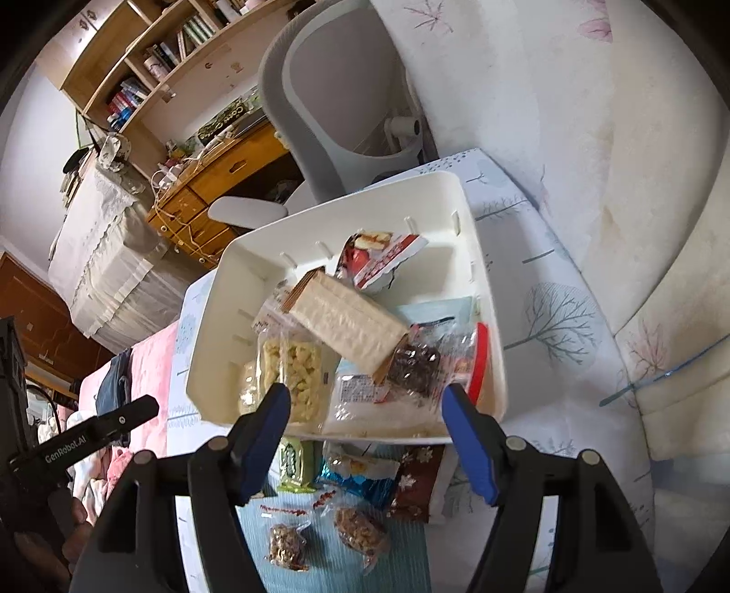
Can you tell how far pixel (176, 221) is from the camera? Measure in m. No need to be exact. Maybe 1.05 meters.
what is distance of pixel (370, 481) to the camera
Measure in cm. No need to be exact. It's 22 centimeters away.
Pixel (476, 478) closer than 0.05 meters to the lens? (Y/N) N
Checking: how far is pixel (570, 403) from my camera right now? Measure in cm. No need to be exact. Estimated at 19 centimeters.
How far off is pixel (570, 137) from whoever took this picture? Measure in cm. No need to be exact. 15 centimeters.
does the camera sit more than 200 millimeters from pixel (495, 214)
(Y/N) Y
